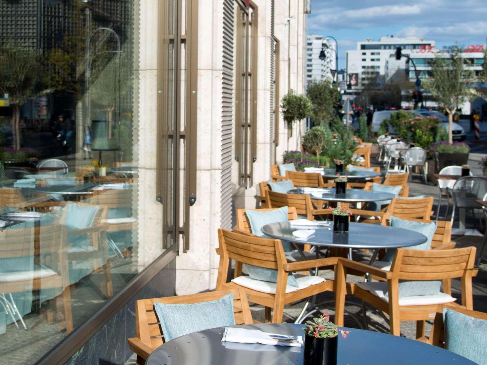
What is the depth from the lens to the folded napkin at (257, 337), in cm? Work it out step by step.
Opposite edges: (223, 333), (303, 340)
Real size across the line of sight ≈ 37.7 cm
Size in the image = √((303 - 223)² + (340 - 333)²) = 80 px
Focal length ≈ 740 px
Distance from the camera = focal length × real size / size in the image = 740 × 37.7 / 80 = 348.7 cm
